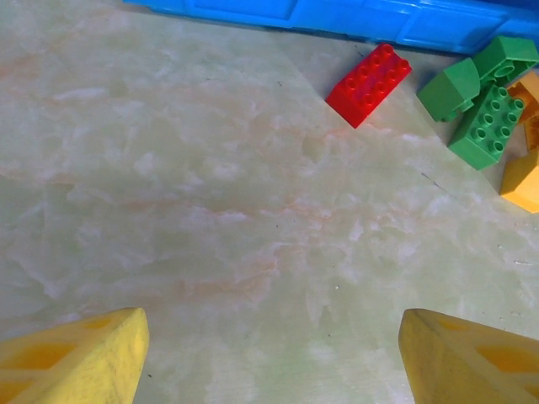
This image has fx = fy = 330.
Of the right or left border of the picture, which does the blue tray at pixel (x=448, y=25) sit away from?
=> left
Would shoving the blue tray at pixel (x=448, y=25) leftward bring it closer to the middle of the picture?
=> yes
